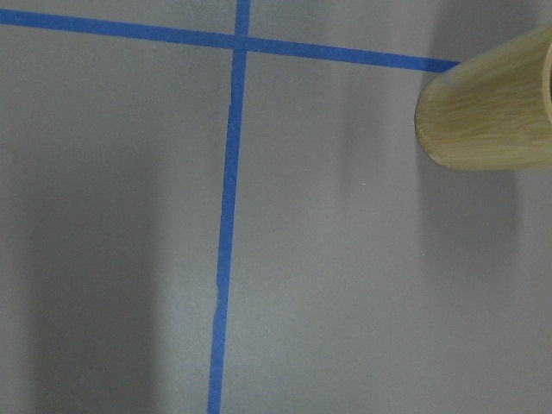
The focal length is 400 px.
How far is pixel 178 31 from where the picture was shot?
0.953 ft

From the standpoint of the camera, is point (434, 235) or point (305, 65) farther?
point (434, 235)

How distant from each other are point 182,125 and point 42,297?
16.4 centimetres

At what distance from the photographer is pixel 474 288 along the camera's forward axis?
33.3cm

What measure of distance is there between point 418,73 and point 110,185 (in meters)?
0.25

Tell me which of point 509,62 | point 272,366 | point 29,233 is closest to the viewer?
point 509,62

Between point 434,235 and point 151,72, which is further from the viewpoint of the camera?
point 434,235

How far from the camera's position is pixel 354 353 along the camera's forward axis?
1.068 ft

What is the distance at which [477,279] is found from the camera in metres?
0.33

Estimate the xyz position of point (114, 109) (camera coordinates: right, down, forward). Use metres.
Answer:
(-0.118, -0.070, 0.290)

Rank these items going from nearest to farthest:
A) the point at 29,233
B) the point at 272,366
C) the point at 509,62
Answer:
the point at 509,62 < the point at 29,233 < the point at 272,366

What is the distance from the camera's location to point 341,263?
12.53 inches

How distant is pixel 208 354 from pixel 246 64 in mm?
225

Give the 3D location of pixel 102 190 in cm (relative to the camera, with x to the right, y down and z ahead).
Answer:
(-12.9, -1.1, 29.4)

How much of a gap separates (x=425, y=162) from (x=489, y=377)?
19.4 cm

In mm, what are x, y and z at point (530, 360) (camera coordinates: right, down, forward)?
(219, 135, 344)

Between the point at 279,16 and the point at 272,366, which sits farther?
the point at 272,366

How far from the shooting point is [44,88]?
0.28 metres

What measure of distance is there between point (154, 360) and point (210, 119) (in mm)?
189

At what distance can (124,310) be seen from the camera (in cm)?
30.2

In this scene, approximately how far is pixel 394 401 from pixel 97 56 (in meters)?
0.36

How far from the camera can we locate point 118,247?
0.978 ft

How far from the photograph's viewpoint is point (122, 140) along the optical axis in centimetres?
29.2
